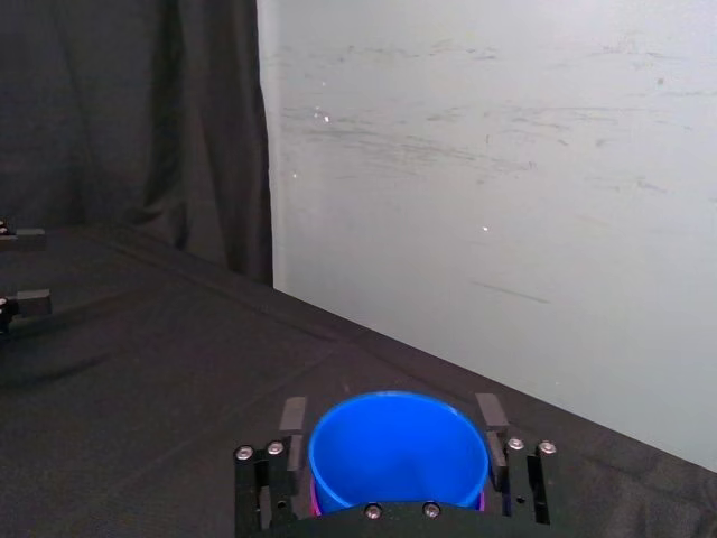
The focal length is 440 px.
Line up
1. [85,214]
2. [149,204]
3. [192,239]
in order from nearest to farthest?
[85,214]
[149,204]
[192,239]

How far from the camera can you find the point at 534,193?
0.594 m

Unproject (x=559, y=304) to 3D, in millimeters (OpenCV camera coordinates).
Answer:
(275, 39, 614)

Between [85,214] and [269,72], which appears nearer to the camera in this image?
[85,214]

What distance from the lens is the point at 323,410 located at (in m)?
0.338

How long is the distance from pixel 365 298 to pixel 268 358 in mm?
449

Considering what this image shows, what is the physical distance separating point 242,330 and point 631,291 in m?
0.474

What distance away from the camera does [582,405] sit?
63.7 cm

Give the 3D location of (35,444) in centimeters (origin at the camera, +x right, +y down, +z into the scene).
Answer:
(-22.2, 11.4, 29.6)

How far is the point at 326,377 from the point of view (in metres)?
0.377

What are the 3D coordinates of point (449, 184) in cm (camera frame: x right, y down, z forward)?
(13.1, -13.9, 66.8)

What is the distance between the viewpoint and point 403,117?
68.3 centimetres

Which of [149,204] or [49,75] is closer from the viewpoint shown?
[49,75]

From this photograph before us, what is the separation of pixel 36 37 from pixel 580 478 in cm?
85.0

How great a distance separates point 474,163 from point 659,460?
1.460ft

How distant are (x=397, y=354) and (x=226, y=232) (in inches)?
23.10

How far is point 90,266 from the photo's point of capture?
586 millimetres

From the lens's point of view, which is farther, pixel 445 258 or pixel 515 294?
pixel 445 258

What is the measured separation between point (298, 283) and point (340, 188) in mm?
246

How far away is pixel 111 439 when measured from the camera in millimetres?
303

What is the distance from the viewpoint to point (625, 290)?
557mm

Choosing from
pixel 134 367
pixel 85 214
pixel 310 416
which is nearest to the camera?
pixel 310 416

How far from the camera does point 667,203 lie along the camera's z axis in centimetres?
50.5
